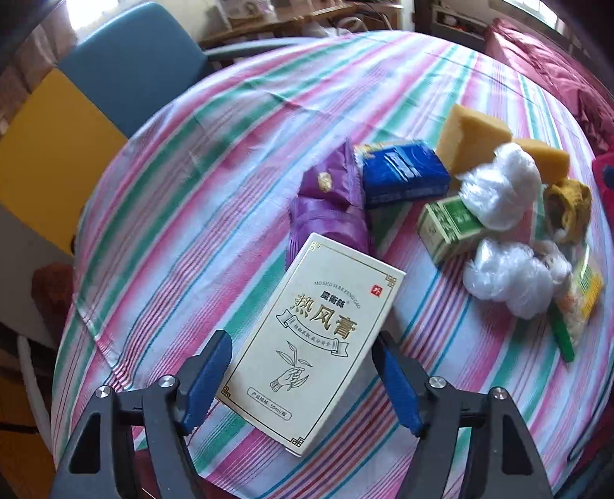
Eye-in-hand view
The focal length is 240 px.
the spot at x=294, y=304 depth (from camera) (centimeters): 10.5
the spot at x=426, y=308 depth estimate (centimeters): 13.7
the spot at x=376, y=199 depth (from camera) (centimeters): 16.5
3D dist the spot at x=376, y=199 to the spot at x=426, y=308 (centimeters): 8.3
